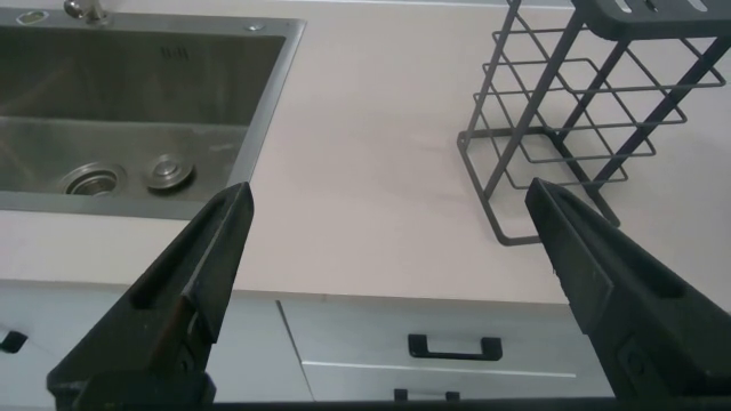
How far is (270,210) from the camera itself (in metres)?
0.34

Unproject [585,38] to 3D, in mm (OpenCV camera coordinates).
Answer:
(350, -276, 579)

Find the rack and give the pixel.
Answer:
(583,114)

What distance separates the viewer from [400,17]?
590 millimetres

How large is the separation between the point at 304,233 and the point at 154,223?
0.409 feet

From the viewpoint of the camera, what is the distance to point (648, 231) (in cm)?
31.7

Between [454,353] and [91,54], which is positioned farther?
[91,54]

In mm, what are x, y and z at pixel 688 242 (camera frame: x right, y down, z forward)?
(276, 25, 311)

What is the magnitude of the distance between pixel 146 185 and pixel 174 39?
0.733ft

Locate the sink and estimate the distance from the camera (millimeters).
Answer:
(206, 86), 596 millimeters

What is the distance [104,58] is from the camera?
1.865 ft

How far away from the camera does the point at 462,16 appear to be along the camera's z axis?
1.969 feet

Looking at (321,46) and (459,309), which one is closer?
(459,309)

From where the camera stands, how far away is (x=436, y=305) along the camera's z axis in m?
0.30

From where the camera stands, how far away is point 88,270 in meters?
0.28

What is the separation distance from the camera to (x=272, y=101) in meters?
0.43

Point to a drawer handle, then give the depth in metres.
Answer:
(455, 345), 0.384 metres

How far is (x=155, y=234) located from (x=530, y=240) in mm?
316

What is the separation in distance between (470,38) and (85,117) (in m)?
0.66

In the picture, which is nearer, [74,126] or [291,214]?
[291,214]
